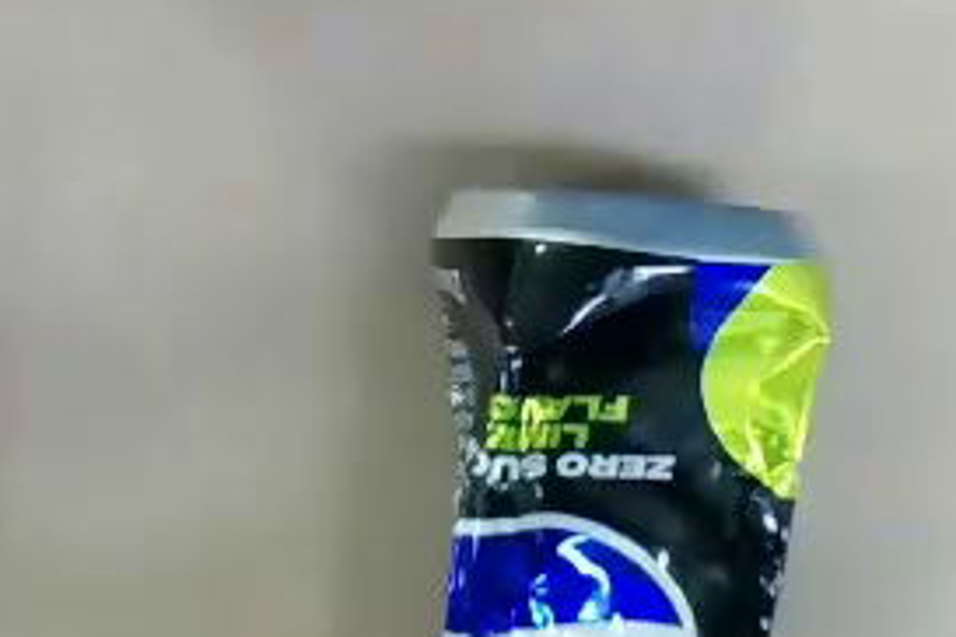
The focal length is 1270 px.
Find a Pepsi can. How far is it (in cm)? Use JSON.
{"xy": [607, 621], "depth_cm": 15.2}
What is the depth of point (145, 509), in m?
0.192
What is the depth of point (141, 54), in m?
0.176
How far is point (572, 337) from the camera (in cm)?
14.1
